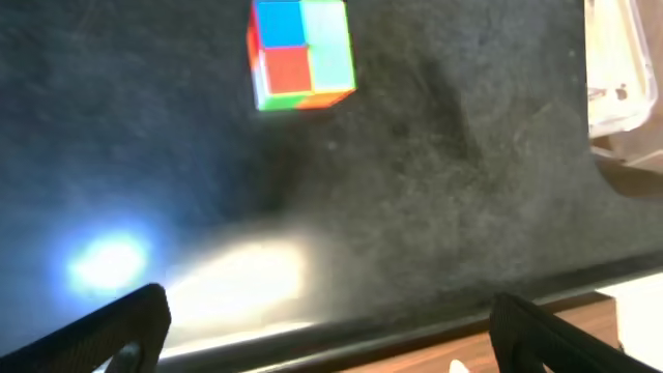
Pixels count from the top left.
Input: What's the planar correction from the current tool axis to the cube at (300, 54)? A rough figure will do. Write numbers in words.
Output: left two centimetres and up five centimetres
Input: How far must the end effector move forward until its tips are level with the cube at (300, 54)? A rough figure will do. Write numbers in words.
Output: twelve centimetres
